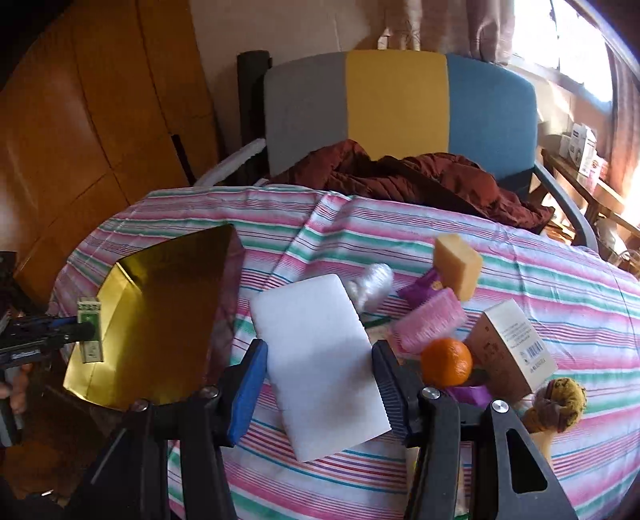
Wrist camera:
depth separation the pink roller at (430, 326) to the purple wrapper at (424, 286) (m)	0.053
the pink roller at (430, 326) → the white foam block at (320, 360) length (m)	0.129
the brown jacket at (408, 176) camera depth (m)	0.482
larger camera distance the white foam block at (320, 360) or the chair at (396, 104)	chair
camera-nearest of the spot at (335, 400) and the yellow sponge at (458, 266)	spot at (335, 400)
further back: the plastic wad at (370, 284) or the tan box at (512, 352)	plastic wad
